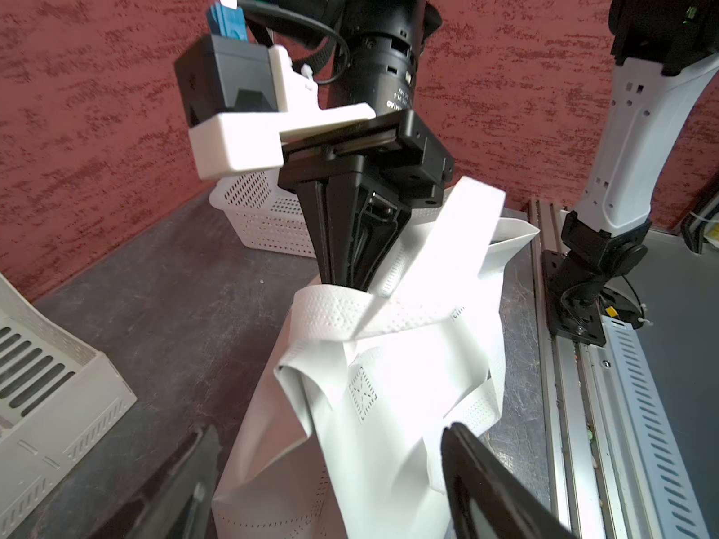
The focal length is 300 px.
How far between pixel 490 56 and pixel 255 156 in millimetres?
722

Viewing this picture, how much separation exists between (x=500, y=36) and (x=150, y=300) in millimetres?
795

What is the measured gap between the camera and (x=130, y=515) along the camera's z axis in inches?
2.28

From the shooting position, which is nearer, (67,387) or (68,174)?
(67,387)

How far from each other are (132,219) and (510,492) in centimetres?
70.4

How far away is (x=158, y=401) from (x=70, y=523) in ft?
0.375

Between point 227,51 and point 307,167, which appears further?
point 307,167

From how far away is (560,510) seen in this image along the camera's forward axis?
0.323 meters

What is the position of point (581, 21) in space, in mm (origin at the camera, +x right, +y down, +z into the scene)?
(398, -422, 589)

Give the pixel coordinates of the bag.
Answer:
(368,396)

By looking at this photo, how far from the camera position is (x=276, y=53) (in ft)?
0.396

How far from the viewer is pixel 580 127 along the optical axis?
68.0 centimetres

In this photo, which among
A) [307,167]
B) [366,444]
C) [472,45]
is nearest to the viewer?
[366,444]

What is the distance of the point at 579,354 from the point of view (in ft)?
1.544

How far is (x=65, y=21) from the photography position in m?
0.381

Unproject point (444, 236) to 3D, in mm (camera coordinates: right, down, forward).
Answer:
(41, -15, 157)

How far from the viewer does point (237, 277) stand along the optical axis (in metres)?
0.494

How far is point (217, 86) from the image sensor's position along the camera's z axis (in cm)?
10.5
